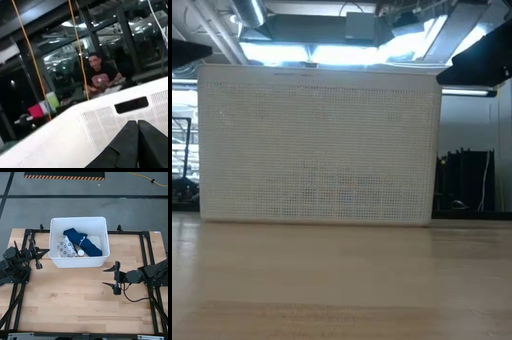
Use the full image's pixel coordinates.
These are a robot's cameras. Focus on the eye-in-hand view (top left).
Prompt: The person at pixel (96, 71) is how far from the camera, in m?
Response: It's roughly 2.786 metres from the lens.

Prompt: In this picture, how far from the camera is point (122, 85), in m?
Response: Maybe 2.270 metres.

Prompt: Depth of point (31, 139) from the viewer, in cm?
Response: 37.2 centimetres.

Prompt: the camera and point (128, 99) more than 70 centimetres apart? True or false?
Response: False.

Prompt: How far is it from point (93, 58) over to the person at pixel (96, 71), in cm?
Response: 17.7 centimetres or so.

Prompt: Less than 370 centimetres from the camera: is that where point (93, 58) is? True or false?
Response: True.

